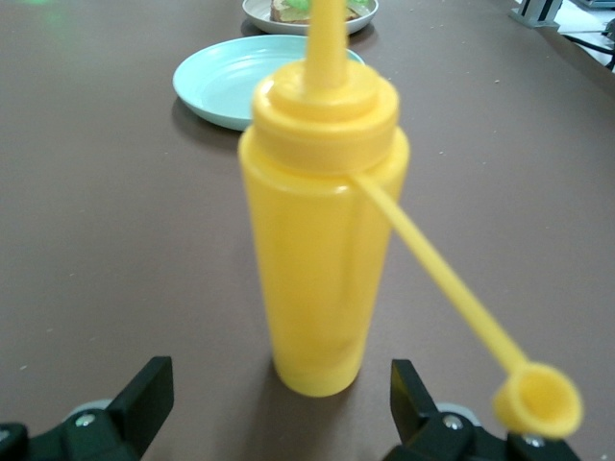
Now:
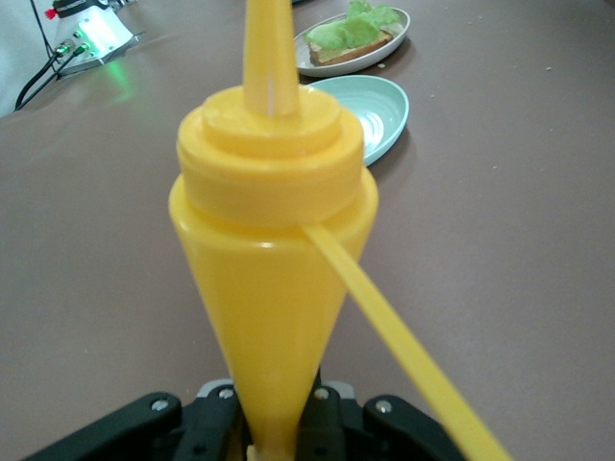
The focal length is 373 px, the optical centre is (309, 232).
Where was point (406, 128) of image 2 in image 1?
hidden
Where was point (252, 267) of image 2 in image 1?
moved
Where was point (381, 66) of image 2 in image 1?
hidden
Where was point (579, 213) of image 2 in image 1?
[513, 207]
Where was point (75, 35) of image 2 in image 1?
out of view
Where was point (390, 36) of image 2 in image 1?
[356, 14]
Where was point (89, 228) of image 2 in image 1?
out of view
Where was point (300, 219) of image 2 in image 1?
moved
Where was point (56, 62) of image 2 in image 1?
out of view
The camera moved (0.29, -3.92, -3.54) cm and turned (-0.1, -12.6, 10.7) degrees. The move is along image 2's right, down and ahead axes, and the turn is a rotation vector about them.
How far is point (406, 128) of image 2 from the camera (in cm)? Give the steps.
Match in image 1: hidden, so can't triangulate
Depth ≈ 40.7 cm
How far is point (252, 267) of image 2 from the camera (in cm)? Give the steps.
Match in image 1: it moved, so can't triangulate
Depth ≈ 8.7 cm
